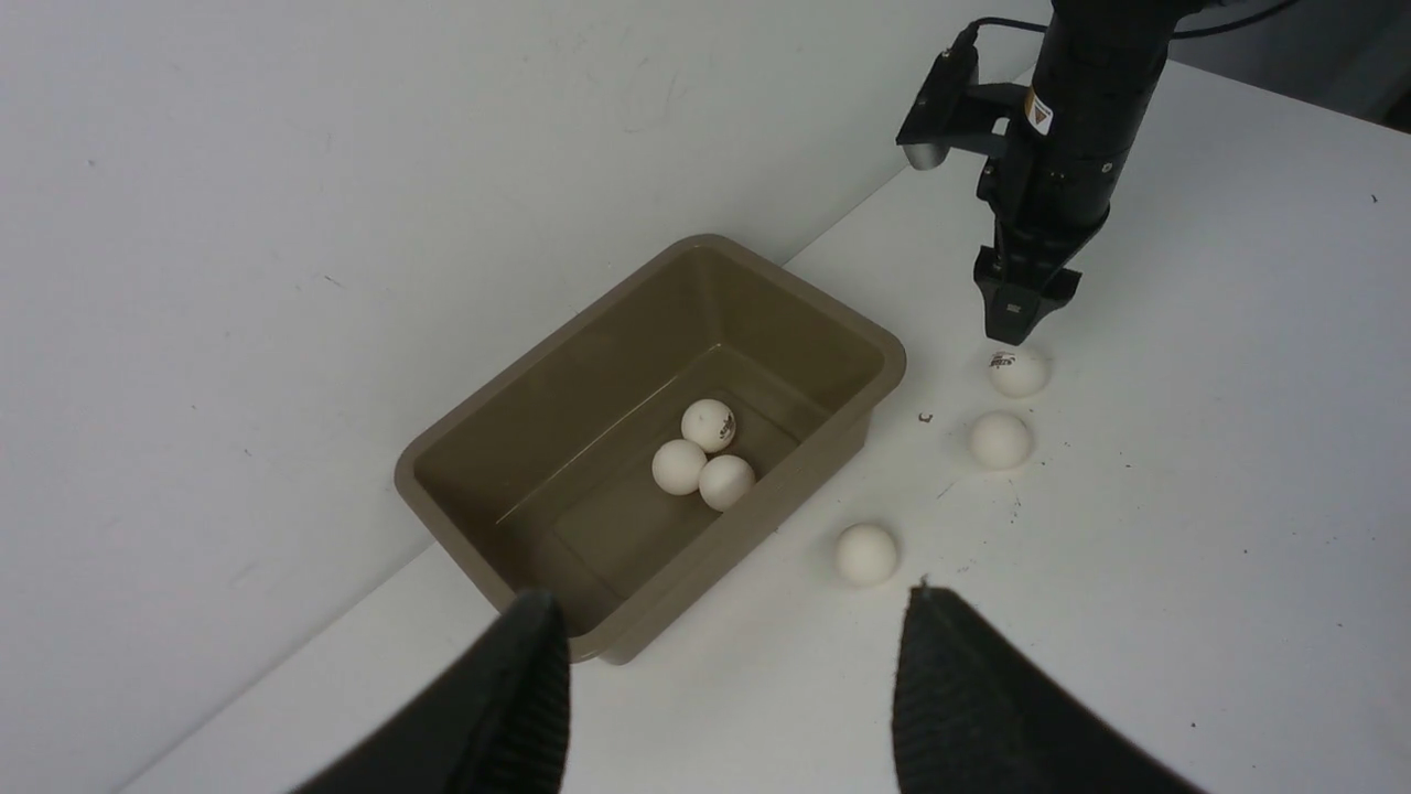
### Could a parallel gripper set to 2.9cm close around the table tennis ball @ <1001, 442>? (yes/no)
no

### What's the camera depth reading for the table tennis ball @ <1001, 442>? (in cm) Reply in plain English.
Depth: 65.5cm.

### From the camera, how far is the plain off-white ball @ <864, 560>? (in cm) Reply in plain English.
62.0cm, roughly.

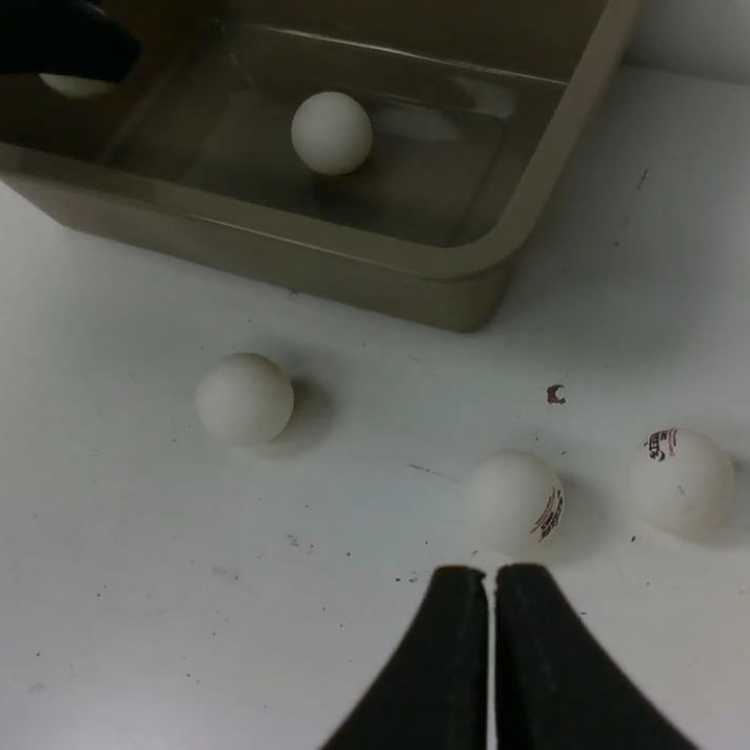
### What's the camera depth reading for the table tennis ball @ <332, 126>? (in cm) Reply in plain English.
Depth: 45.6cm.

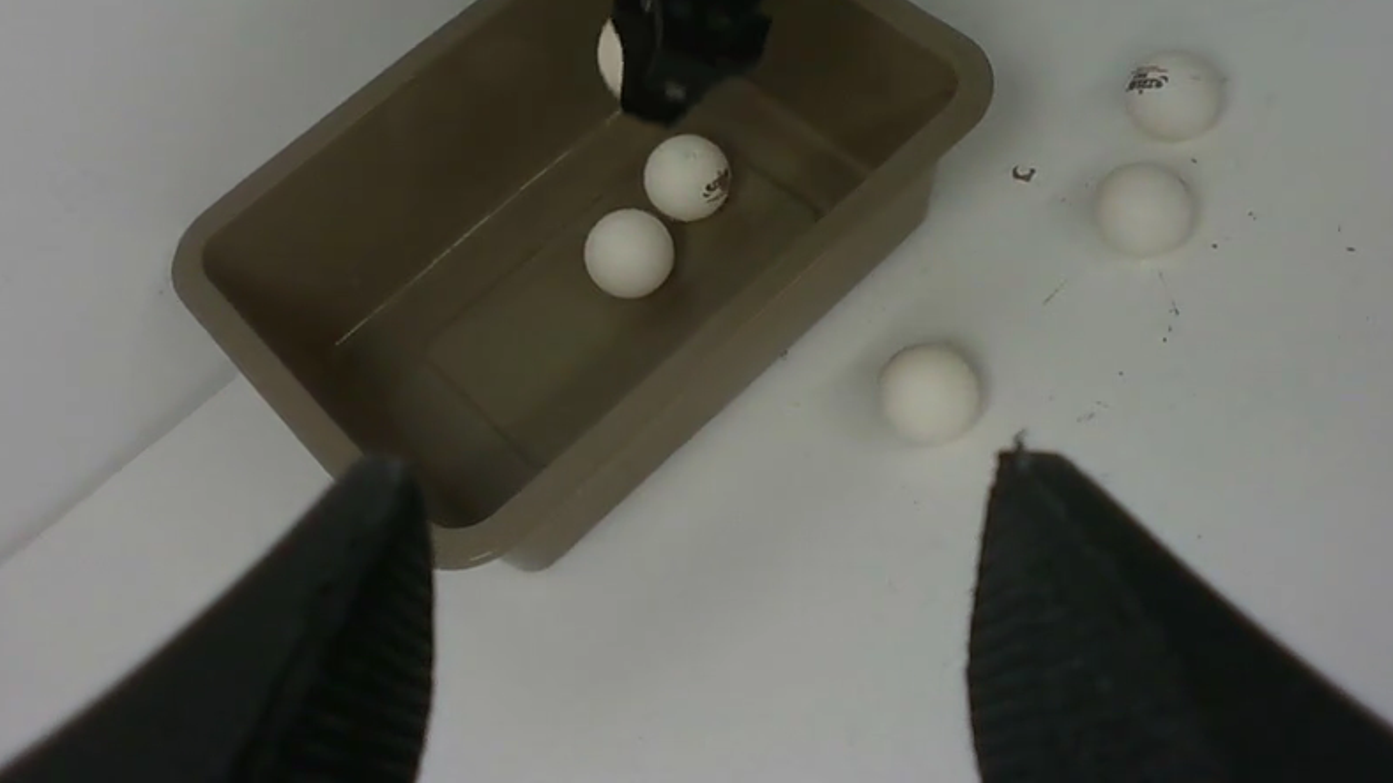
### What's the camera depth reading for the table tennis ball @ <631, 246>? (in cm) Reply in plain English.
Depth: 69.4cm.

